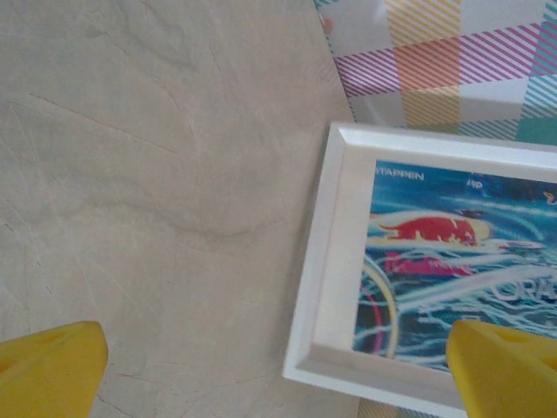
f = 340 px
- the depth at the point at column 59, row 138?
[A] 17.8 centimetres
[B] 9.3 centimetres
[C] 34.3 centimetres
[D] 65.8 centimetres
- [A] 17.8 centimetres
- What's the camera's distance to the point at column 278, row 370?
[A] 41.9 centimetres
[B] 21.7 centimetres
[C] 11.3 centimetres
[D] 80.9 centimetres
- [A] 41.9 centimetres
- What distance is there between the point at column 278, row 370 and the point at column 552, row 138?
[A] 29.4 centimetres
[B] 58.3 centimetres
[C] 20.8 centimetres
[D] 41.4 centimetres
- [B] 58.3 centimetres
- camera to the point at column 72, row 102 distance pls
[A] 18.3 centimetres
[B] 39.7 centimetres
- [A] 18.3 centimetres
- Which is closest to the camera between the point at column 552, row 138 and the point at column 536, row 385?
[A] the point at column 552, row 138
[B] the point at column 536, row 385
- [B] the point at column 536, row 385
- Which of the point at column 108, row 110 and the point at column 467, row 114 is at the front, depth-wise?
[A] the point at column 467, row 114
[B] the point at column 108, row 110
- [B] the point at column 108, row 110
